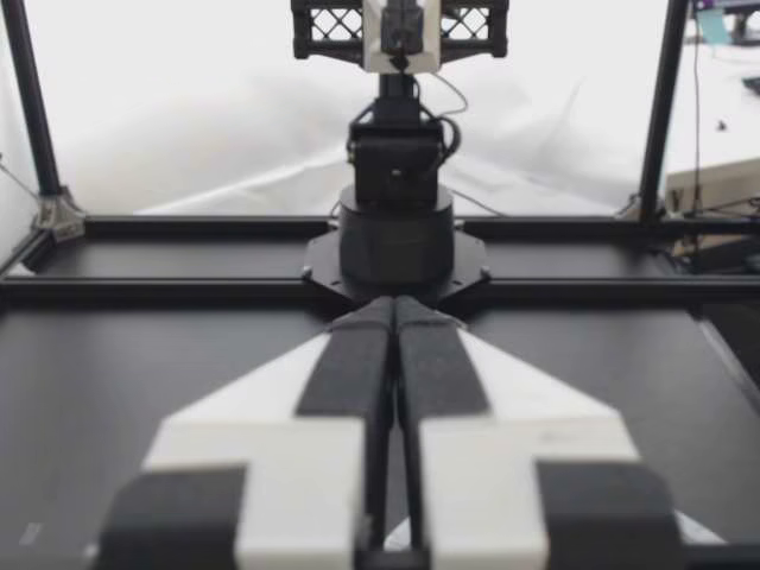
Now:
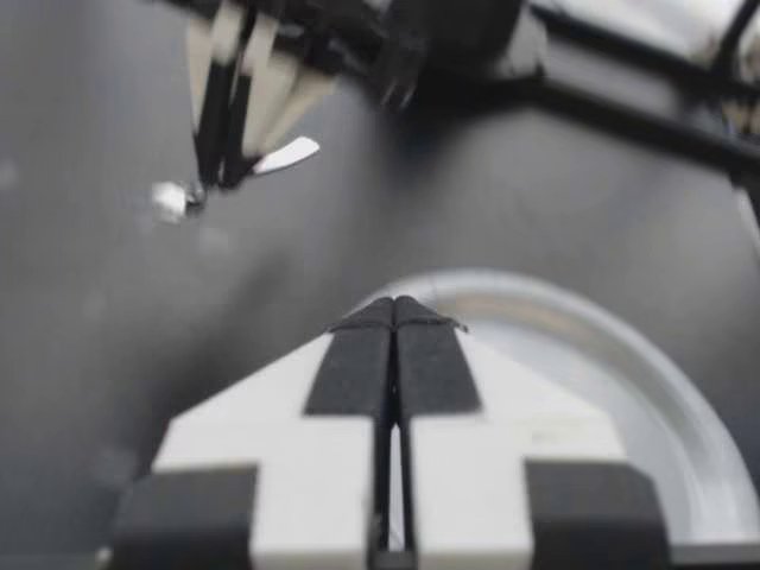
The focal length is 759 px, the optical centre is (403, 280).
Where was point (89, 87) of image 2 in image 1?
[94, 427]
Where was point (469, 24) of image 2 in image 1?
[410, 260]
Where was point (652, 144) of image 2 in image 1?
[609, 306]
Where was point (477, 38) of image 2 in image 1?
[422, 269]
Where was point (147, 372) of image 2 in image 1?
out of view
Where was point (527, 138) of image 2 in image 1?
[494, 340]
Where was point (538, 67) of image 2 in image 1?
[484, 274]
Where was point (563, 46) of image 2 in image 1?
[504, 245]
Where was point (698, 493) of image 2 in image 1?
out of view
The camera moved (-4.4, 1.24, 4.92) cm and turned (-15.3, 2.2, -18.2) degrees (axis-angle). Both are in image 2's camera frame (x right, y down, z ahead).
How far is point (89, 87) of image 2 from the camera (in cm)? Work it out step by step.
Same point in image 1: (94, 427)
Lens distortion: small
Without the rotation = (94, 427) rotated by (15.3, -2.2, 18.2) degrees = (60, 116)
Parallax in x = 60 - 89 = -29 px
Pixels from centre = 60 - 403 = -343 px
Depth = (focal length * move right - pixels from centre * move ahead) / parallax = (759 * (-4.4) - (-343) * 4.92) / (-29) = (-3339.6 - (-1687.56)) / (-29) = -1652.04 / (-29) = 57.0 cm
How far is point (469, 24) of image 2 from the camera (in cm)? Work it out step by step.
Same point in image 1: (410, 260)
Lens distortion: small
Without the rotation = (410, 260) rotated by (15.3, -2.2, 18.2) degrees = (420, 53)
Parallax in x = 420 - 469 = -49 px
Pixels from centre = 420 - 403 = 17 px
Depth = (focal length * move right - pixels from centre * move ahead) / parallax = (759 * (-4.4) - 17 * 4.92) / (-49) = (-3339.6 - 83.64) / (-49) = -3423.24 / (-49) = 69.9 cm
